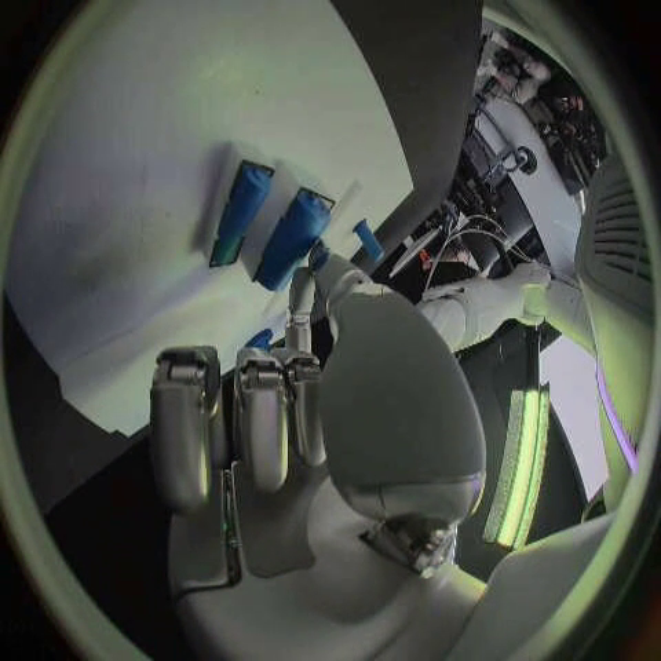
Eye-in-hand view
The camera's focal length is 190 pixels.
Depth ordering question: point (365, 219) in front of point (354, 139) relative to the camera? Yes or no?
No.
Depth ordering question: point (163, 299) in front of point (354, 204) relative to the camera? Yes or no?
Yes.
Depth ordering question: point (343, 149) in front of point (198, 324) relative to the camera? Yes or no?
Yes.
Not the pixel distance, the real one: how far is point (248, 252) from point (343, 149)? Round it. Don't use digits.
Eight centimetres.
does point (248, 252) exceed 5 centimetres in distance from the camera
Yes or no?
Yes.
Find the distance between point (198, 324) and point (365, 219). Round it. Don't use digits.
Twenty centimetres.
